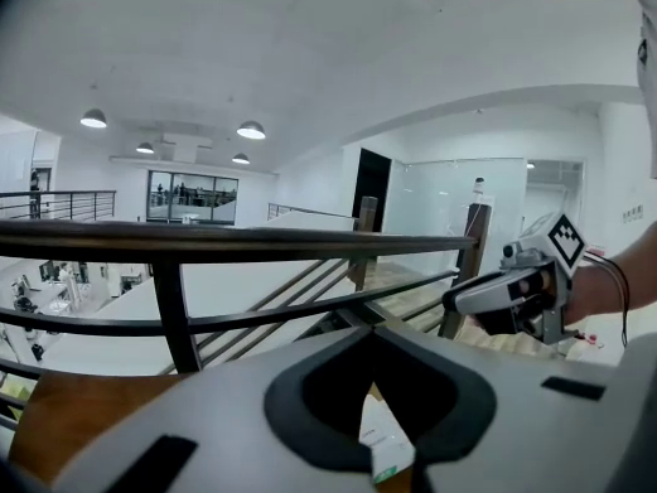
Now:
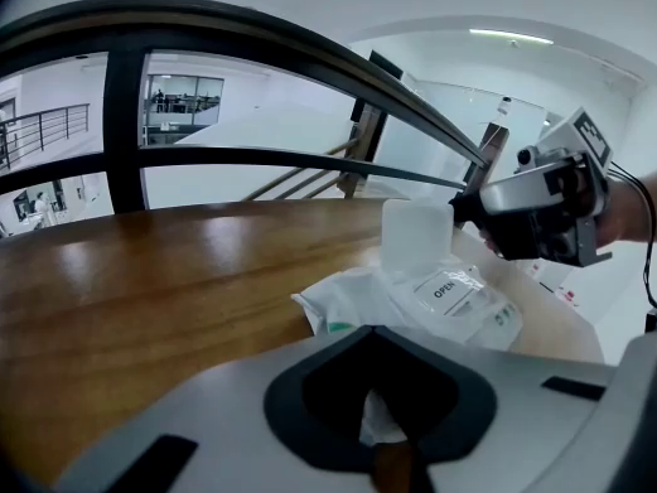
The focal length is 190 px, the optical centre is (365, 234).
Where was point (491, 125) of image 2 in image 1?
[472, 205]
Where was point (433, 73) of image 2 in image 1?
[418, 155]
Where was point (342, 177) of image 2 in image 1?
[351, 268]
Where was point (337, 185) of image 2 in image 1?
[347, 277]
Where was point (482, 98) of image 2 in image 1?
[465, 164]
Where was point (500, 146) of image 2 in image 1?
[485, 223]
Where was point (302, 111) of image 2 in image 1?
[307, 218]
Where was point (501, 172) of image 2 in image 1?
[500, 230]
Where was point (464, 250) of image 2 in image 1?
hidden
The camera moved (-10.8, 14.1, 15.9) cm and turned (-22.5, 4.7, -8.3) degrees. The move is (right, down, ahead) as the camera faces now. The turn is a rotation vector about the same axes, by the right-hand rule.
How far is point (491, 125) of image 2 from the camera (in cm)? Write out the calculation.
In image 1: (472, 205)
Lens distortion: too large to triangulate
Depth: about 109.6 cm
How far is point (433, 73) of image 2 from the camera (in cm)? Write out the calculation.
In image 1: (418, 155)
Lens distortion: too large to triangulate
Depth: about 294.6 cm
